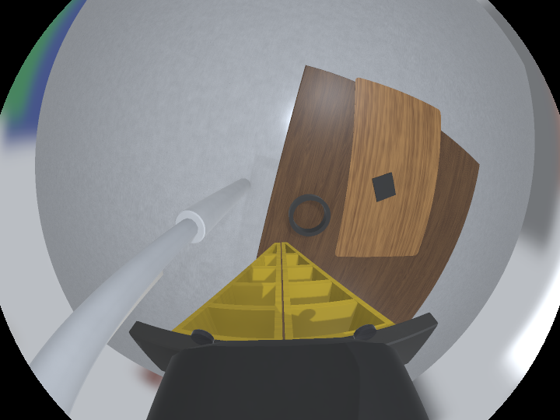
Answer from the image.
Prompt: What distance is the tile seen at (383, 187) from the camera at? Spell it out.
Response: Sixteen inches.

Prompt: What distance is the point at (306, 138) from the camera at? Spell it out.
Response: Fifteen inches.

Prompt: What distance is the point at (75, 218) from the camera at? Spell it out.
Response: Forty-seven inches.

